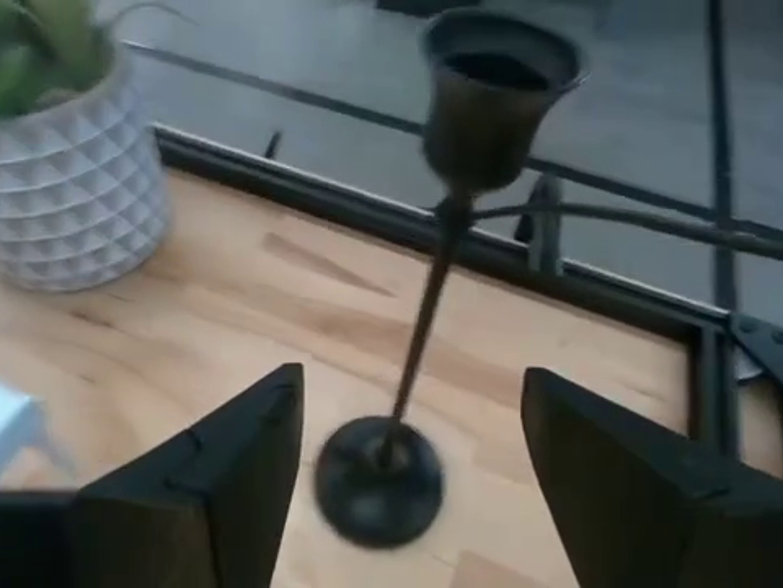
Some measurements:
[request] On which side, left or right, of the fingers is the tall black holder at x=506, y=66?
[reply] right
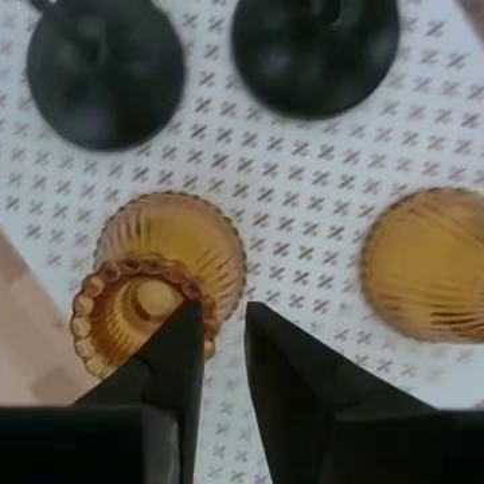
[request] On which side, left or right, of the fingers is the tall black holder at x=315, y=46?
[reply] right
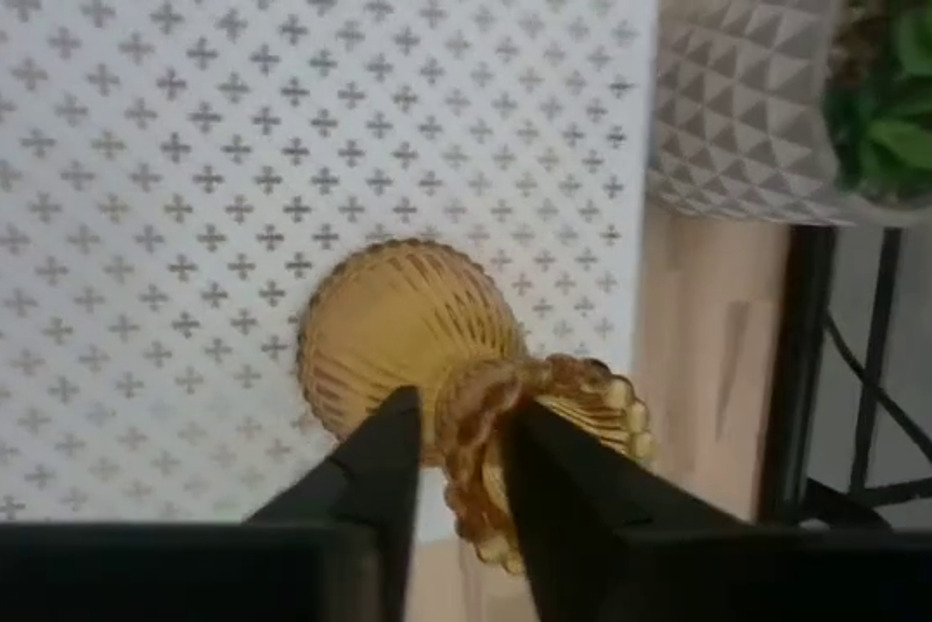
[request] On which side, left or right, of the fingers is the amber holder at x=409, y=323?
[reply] left
